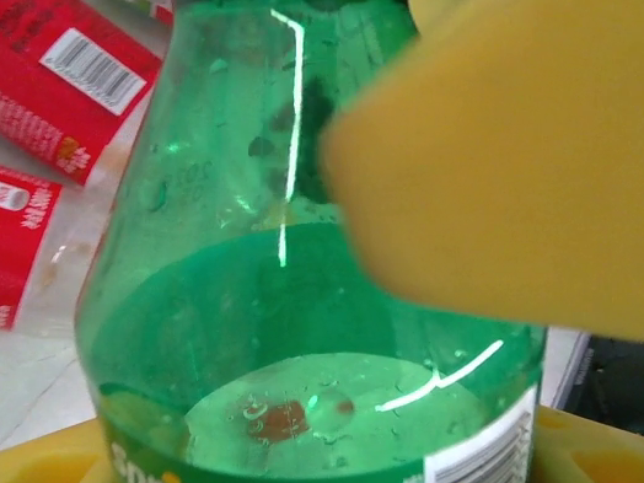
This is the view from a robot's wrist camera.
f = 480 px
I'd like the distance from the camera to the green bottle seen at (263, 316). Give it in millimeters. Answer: 50 millimeters or so.
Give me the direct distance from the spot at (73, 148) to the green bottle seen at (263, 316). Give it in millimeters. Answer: Straight line: 182 millimeters.
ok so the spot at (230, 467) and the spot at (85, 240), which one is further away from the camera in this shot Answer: The spot at (85, 240) is more distant.
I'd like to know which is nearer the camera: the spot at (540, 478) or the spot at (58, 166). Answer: The spot at (540, 478) is nearer.
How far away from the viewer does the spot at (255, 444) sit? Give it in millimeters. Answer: Roughly 48 millimeters.
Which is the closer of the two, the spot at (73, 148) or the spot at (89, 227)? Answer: Looks like the spot at (73, 148).
